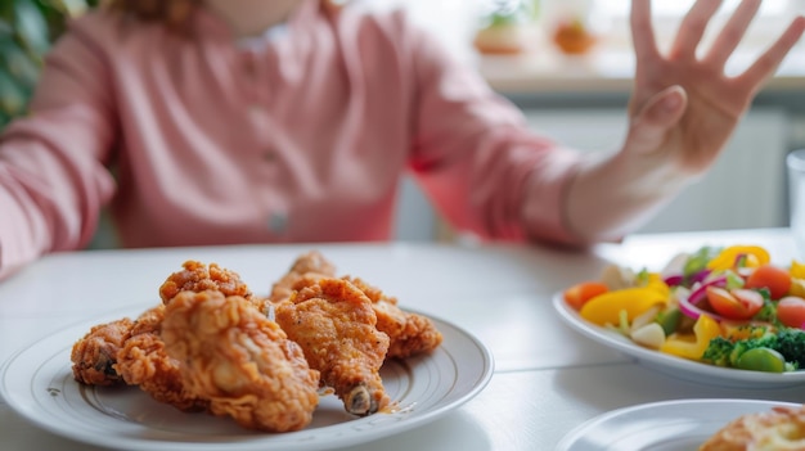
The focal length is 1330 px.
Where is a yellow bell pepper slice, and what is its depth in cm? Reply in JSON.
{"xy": [620, 303], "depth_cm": 75.9}
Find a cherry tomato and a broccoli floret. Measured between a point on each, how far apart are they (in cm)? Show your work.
Cherry tomato: pixel (734, 302), depth ≈ 71.7 cm
Broccoli floret: pixel (759, 341), depth ≈ 68.2 cm
Offset across the image ≈ 1.8 cm
Depth offset = 71.7 - 68.2 = 3.5 cm
Total distance = √(offset across the image² + depth offset²) = √(1.8² + 3.5²) = 3.9 cm
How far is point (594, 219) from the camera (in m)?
0.991
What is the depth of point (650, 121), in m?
0.879
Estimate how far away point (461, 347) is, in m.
0.700
